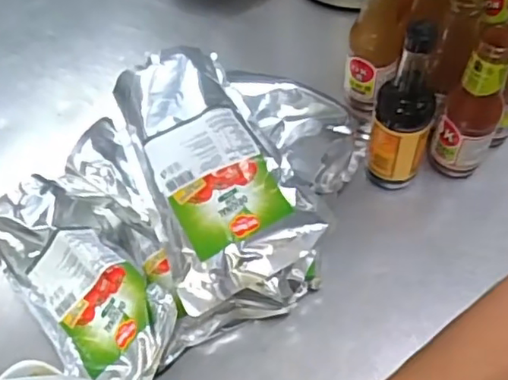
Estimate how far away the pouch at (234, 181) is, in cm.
57.6
